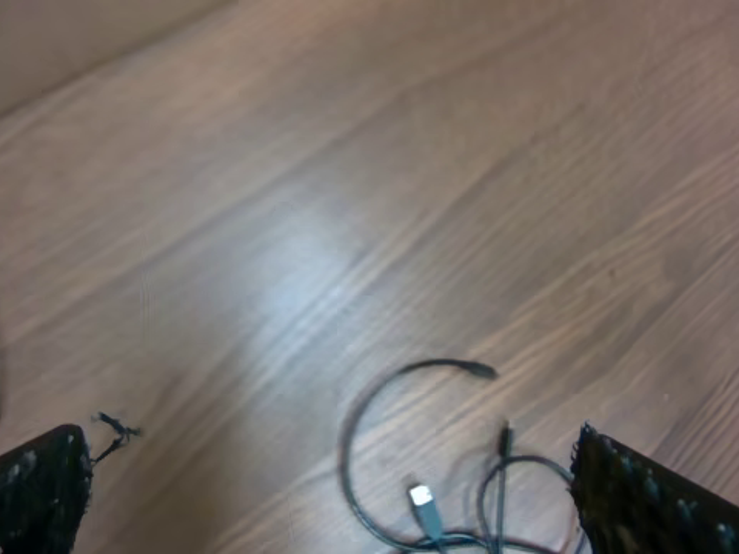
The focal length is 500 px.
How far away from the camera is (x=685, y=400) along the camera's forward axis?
1.532ft

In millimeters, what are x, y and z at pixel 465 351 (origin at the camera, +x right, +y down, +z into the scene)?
(81, 64, 433)

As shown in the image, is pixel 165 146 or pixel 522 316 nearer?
pixel 165 146

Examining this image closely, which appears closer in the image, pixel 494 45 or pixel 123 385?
pixel 123 385

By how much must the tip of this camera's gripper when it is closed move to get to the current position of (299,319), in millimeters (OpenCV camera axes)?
(-51, 1, 315)

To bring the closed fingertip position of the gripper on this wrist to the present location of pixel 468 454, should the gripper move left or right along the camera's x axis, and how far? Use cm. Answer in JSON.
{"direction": "right", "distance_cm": 8.8}

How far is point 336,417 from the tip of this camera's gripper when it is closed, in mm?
317

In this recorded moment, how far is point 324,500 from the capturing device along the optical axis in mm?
388

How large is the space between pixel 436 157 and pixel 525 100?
0.11 meters

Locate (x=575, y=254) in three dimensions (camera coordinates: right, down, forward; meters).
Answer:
(0.188, -0.020, 0.471)

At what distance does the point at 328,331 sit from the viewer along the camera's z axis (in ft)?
1.35

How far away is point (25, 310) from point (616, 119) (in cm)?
55.9

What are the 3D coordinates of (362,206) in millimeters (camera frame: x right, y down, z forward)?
(-7, -61, 438)

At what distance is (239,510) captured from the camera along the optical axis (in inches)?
14.73

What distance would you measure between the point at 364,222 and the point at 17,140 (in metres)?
0.29

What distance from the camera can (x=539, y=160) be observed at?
18.97 inches

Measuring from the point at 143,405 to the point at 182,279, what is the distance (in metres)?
0.10

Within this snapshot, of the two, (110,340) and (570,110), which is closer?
(110,340)

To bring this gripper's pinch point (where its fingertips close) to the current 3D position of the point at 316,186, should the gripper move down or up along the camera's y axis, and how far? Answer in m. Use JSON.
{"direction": "up", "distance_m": 0.112}

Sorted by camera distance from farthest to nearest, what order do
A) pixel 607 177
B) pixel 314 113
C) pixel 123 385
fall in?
pixel 607 177 → pixel 314 113 → pixel 123 385

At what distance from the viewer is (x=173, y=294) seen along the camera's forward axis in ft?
1.29

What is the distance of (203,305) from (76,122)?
189 millimetres

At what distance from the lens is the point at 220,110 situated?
429 millimetres

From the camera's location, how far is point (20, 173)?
0.39 m

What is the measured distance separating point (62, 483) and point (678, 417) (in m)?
0.51

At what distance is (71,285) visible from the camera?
37.8 centimetres

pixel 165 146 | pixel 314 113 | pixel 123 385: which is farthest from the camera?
pixel 314 113
